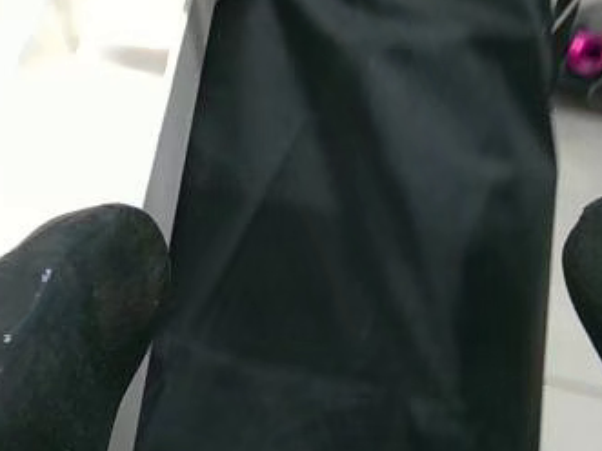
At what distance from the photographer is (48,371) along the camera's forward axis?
0.067 m

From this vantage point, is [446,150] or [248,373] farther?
[446,150]

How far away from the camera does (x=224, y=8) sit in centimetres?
30.7

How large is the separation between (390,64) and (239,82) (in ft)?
0.190

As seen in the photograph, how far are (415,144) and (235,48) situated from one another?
88 mm

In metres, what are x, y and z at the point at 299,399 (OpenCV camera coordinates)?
(0.000, 0.046, 0.199)

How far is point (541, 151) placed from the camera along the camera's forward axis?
25.4 centimetres

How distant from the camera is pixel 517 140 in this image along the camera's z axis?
257 millimetres

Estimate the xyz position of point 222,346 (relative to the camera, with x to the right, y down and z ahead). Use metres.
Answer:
(-0.022, 0.034, 0.210)

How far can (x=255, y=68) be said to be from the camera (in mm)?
288

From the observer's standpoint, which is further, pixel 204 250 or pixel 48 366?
pixel 204 250

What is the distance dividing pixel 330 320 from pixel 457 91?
0.107 metres

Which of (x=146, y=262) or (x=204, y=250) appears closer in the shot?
(x=146, y=262)

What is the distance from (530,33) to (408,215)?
103mm

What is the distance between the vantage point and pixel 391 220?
0.775 feet

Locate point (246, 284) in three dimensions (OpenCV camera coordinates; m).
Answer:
(-0.016, 0.018, 0.225)

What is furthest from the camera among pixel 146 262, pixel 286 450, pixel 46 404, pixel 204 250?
pixel 204 250

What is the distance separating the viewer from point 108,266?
8.5cm

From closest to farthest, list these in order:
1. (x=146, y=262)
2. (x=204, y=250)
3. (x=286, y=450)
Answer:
(x=146, y=262) < (x=286, y=450) < (x=204, y=250)

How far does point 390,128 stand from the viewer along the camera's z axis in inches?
10.20

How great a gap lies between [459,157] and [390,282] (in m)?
0.057

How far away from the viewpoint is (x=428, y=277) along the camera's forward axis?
0.732ft

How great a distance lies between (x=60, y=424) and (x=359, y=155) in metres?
0.194
